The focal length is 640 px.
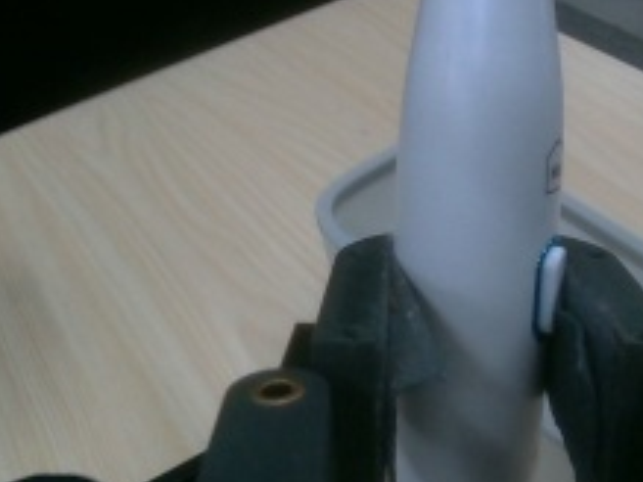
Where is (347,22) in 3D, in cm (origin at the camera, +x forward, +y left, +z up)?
(57.5, -2.5, 19.6)

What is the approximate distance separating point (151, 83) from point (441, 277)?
494 mm

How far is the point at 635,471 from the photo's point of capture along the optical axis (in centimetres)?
7.0

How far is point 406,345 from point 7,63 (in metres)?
0.584

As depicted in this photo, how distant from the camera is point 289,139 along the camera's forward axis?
463 millimetres

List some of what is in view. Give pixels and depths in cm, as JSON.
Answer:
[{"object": "tiny light-blue button", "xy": [550, 286], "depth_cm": 8.8}]

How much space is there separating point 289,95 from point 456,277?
1.431ft

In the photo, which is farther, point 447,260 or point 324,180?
point 324,180

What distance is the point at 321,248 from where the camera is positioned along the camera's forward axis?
1.245 feet

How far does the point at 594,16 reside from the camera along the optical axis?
191.6cm

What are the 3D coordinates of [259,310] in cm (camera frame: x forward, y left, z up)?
(35.6, 3.2, -3.8)

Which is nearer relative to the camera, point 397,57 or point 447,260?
point 447,260

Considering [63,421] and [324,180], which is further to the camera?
[324,180]

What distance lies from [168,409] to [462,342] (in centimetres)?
26.1

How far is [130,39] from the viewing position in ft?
2.033

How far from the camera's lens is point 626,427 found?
0.069 metres

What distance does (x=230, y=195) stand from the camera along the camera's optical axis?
426 mm

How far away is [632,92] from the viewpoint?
45.7 centimetres
